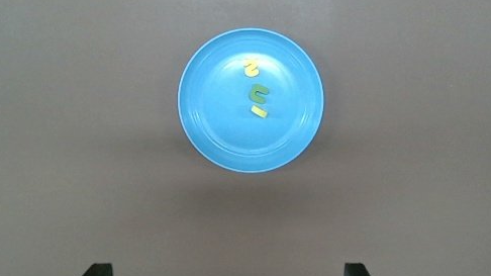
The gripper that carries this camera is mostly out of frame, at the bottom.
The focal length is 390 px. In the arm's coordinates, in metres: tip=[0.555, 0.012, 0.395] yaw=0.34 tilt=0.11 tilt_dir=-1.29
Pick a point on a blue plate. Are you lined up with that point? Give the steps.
Blue plate: at (250, 94)
Spot straight below the gripper: (248, 113)
Error right in the image ≈ 0.002 m
Error up in the image ≈ 0.027 m
Image right, in the arm's axes = (cos(yaw), sin(yaw)) = (cos(0.34), sin(0.34)) = (0.943, 0.333)
Image up, in the arm's axes = (-sin(yaw), cos(yaw)) = (-0.333, 0.943)
Move = error right × image right + error up × image up = 0.002 × (0.943, 0.333) + 0.027 × (-0.333, 0.943) = (-0.007, 0.026) m
New position = tip + move = (0.555, 0.012) + (-0.007, 0.026) = (0.548, 0.038) m
Distance to move = √((-0.007)² + 0.026²) = 0.027 m
Lined up (within 0.02 m)? 0.027 ≥ 0.02, so no
